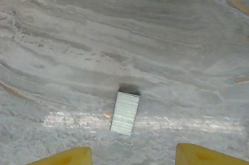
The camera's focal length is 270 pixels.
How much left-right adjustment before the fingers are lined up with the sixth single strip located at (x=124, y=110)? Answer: 0.4 cm left.
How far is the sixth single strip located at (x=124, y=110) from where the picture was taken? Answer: 15.4 cm.
